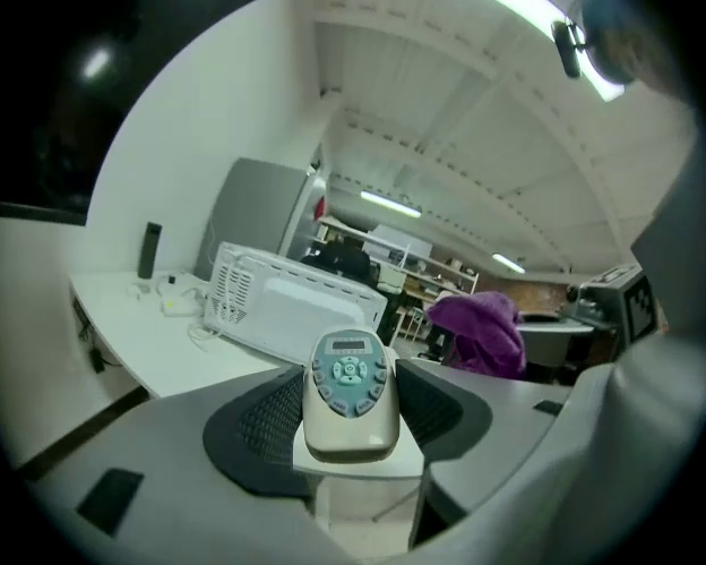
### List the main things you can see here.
Handheld device with buttons, gripper jaws, white appliance, white table, cables, purple cloth, shelves, ceiling lights.

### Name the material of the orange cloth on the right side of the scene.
The cloth is purple, and looks like fluffy fabric.

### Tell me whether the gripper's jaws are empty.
No, they are holding a handheld device with buttons and a small display.

### Camera distance of the spot at (429, 188)? (in meters) Number only.
2.74

